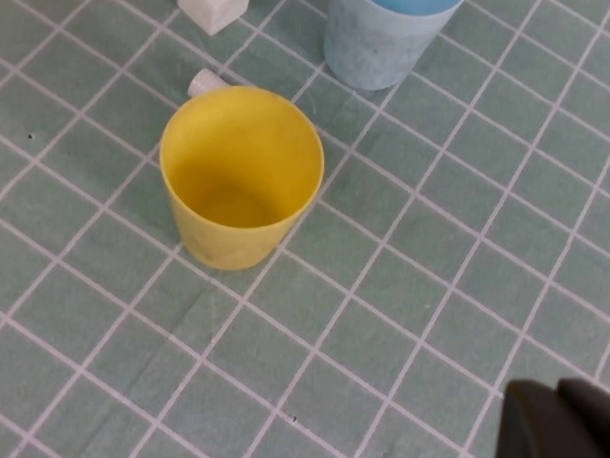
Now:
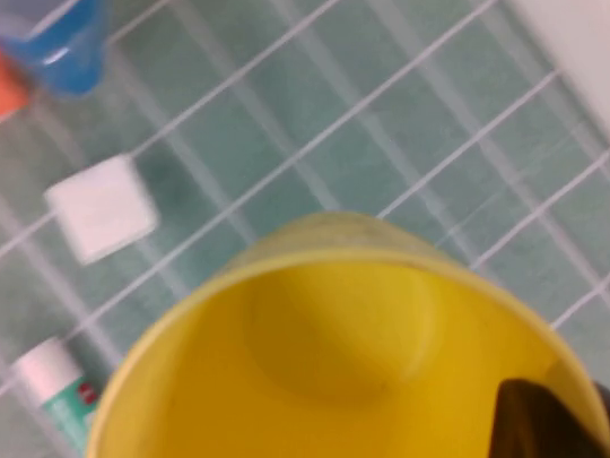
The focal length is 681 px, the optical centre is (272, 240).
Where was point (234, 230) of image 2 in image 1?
[299, 1]
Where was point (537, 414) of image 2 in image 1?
on the gripper
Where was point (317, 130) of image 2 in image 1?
out of view
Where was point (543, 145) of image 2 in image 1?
out of view
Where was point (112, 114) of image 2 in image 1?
out of view
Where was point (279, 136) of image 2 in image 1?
out of view
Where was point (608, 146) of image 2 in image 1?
out of view
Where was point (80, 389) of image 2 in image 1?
hidden
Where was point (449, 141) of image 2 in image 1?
out of view
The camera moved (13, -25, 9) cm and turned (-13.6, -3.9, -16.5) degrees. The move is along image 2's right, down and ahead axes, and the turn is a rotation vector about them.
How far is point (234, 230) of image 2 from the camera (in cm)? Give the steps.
Same point in image 1: (299, 1)
Lens distortion: small
Without the rotation = (299, 1) rotated by (13.6, 3.9, 16.5) degrees = (452, -174)
Shift in y = -174 - 230 = -404 px
Pixels from centre = -174 - 240 = -414 px
Depth = (focal length * move down - pixels from centre * move ahead) / shift = (681 * (-25) - (-414) * 9) / (-404) = (-17025 - (-3726)) / (-404) = -13299 / (-404) = 32.9 cm
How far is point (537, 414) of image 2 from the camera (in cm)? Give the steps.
Same point in image 1: it moves with the camera, so can't triangulate
Estimated depth ≈ 9.8 cm
